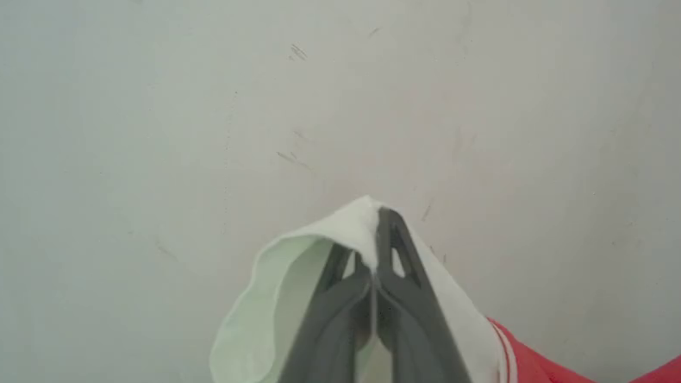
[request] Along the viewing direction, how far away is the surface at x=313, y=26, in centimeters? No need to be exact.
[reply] 32 centimeters
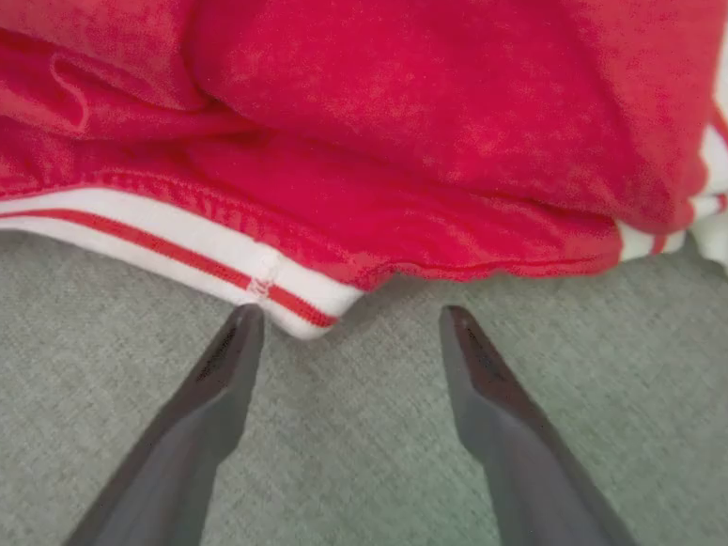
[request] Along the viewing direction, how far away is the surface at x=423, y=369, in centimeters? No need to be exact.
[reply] 12 centimeters
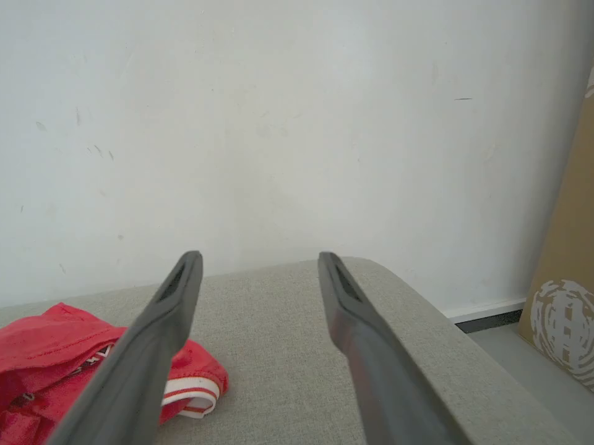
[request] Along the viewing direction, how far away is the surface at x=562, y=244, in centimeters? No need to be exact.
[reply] 67 centimeters
